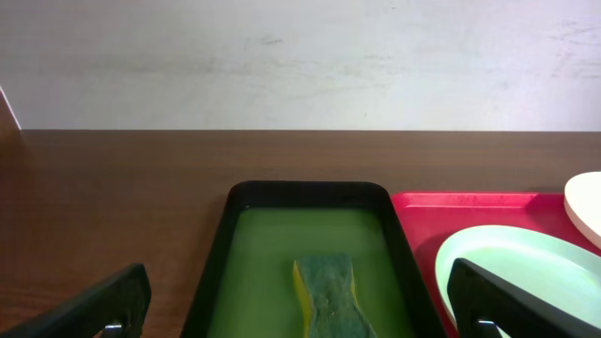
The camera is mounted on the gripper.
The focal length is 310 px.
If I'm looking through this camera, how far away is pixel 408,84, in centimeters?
58.9 cm.

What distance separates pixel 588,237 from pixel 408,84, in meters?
0.366 m.

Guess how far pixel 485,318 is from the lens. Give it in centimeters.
7.9 cm.

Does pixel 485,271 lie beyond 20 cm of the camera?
No.

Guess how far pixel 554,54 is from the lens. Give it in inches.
22.2 in.

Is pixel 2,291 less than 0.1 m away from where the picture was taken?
No.

